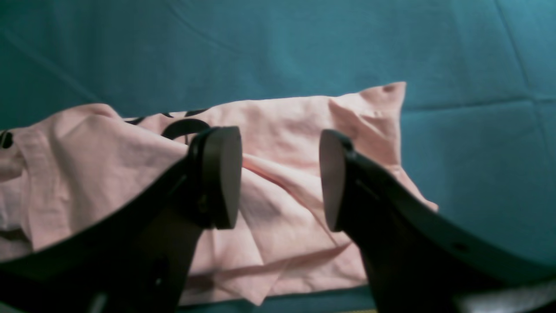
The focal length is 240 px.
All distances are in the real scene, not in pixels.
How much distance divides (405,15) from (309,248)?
26.9 cm

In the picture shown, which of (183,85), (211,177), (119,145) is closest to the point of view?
(211,177)

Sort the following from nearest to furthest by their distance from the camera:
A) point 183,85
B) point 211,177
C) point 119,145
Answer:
point 211,177 < point 119,145 < point 183,85

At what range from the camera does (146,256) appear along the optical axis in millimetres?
63

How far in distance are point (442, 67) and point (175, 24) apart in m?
0.288

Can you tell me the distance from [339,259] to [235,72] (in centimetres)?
19.8

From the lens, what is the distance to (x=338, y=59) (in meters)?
0.248

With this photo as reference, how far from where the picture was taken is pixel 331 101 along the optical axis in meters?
0.198

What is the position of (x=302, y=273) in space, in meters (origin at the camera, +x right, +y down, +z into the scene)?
(0.019, 0.093, 0.190)

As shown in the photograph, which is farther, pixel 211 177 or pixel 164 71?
pixel 164 71

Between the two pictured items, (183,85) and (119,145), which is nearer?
(119,145)

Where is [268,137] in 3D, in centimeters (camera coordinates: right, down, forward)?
(-0.9, -1.7, 20.4)

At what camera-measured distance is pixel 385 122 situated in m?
0.186

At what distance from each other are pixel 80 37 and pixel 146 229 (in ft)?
0.952

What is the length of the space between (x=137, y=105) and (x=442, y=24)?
33.7cm

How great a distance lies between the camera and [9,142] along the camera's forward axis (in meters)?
0.214

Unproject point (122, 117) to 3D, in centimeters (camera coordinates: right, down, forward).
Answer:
(-15.0, -3.8, 22.7)

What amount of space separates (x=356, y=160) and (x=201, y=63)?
21.3 centimetres

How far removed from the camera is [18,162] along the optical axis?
20.0 centimetres

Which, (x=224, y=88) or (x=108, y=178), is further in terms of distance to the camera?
(x=224, y=88)

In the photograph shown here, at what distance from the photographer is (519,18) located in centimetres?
27.0

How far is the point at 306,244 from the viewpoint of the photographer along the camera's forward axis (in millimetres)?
174

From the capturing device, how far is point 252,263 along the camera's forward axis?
0.173 meters
